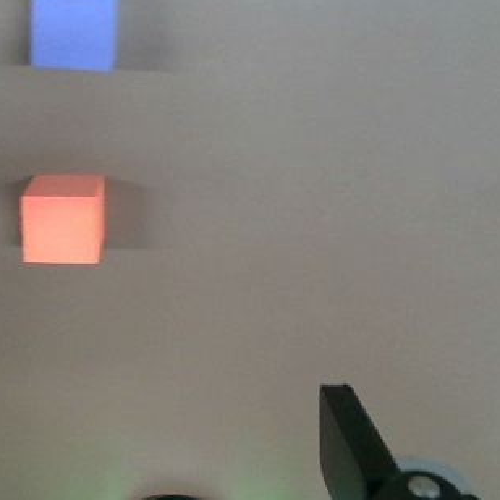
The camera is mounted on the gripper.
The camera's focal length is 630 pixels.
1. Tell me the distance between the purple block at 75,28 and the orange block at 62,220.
15.7 cm
